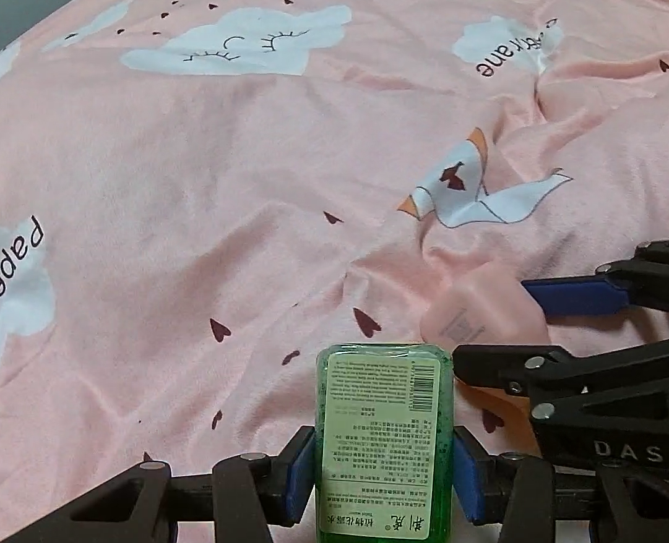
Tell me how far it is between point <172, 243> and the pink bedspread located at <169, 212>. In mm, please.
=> 24 mm
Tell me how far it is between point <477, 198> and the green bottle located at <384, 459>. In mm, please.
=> 162 mm
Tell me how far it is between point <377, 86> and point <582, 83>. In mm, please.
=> 171 mm
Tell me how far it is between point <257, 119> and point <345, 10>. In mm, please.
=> 232 mm
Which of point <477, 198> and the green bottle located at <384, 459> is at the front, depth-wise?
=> the green bottle located at <384, 459>
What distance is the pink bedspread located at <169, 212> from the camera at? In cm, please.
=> 27.9 cm
